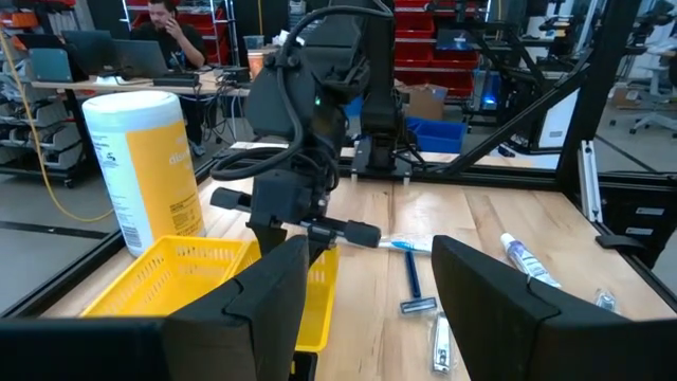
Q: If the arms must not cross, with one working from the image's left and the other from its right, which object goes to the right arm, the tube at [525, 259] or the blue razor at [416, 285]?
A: the tube
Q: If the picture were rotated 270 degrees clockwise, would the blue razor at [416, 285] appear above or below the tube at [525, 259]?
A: below
